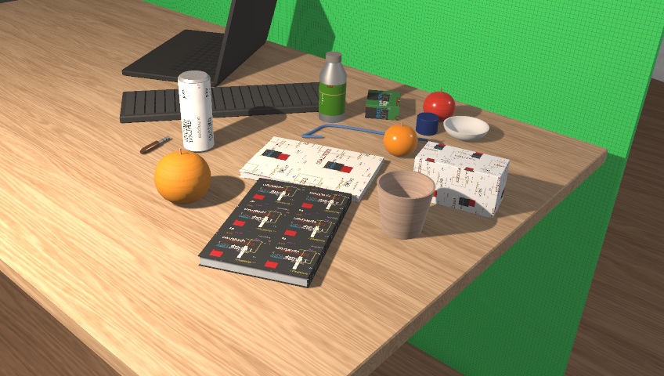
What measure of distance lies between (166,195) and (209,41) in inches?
30.48

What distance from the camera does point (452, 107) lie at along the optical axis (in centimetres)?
126.4

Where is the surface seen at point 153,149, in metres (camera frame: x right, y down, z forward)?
(-0.312, -0.068, 1.144)

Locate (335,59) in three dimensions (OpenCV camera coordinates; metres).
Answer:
(0.007, -0.240, 1.219)

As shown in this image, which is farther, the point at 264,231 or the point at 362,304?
the point at 264,231

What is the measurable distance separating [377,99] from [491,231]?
447 millimetres

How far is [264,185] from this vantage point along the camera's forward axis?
3.355ft

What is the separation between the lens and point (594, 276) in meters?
2.24

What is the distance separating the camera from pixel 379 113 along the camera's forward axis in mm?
1290

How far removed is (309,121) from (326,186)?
0.910ft

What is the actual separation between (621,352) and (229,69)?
138.7 cm

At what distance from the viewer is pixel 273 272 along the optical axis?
2.751ft

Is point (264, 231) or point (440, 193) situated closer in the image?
point (264, 231)

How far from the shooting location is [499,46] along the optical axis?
139.3 cm

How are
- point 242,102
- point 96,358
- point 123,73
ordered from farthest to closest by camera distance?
point 96,358
point 123,73
point 242,102

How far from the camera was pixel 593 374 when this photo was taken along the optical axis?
6.039ft

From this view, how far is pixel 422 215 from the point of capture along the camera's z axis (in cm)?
91.7
